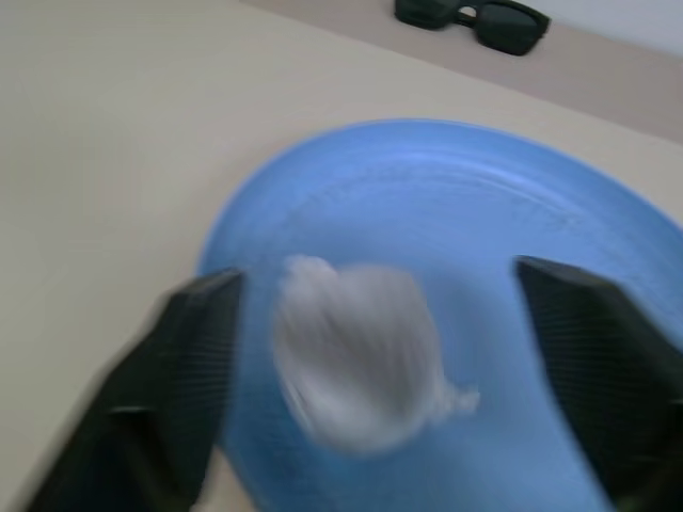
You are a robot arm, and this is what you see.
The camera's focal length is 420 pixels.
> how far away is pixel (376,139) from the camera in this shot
About 192 mm.
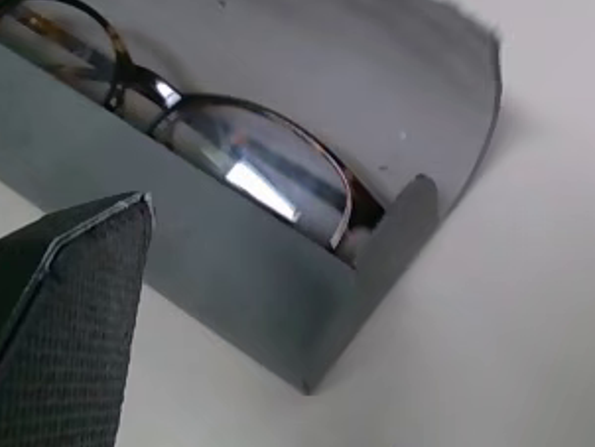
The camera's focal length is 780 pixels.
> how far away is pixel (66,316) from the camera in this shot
About 75 mm.
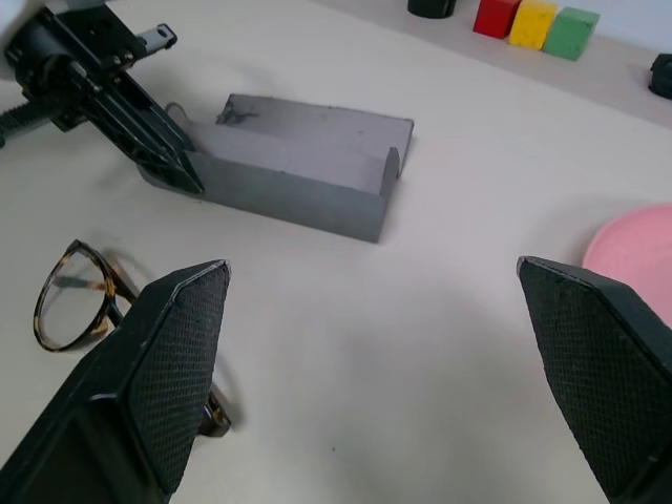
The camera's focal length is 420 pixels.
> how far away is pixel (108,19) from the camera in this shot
About 206 mm.
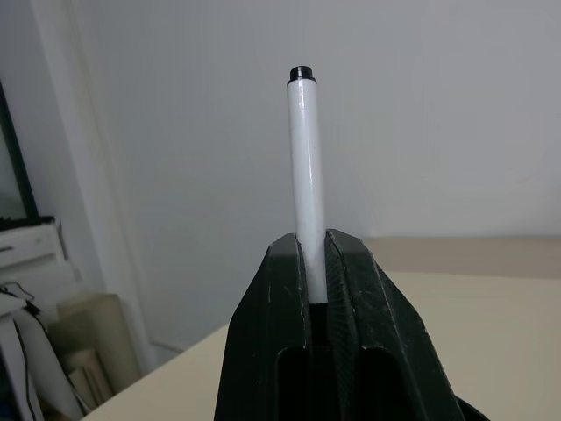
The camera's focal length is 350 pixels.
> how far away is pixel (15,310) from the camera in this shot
About 950 mm.
